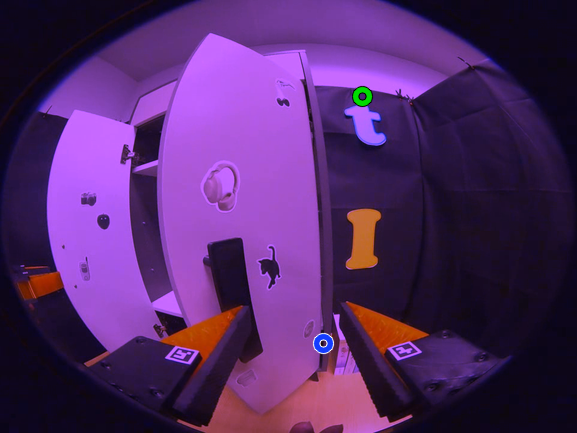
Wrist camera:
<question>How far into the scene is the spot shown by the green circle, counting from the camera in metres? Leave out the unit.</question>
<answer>0.891</answer>
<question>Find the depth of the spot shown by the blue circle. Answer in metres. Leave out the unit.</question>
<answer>0.352</answer>
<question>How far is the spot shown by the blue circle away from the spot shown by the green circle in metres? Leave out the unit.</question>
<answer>1.329</answer>
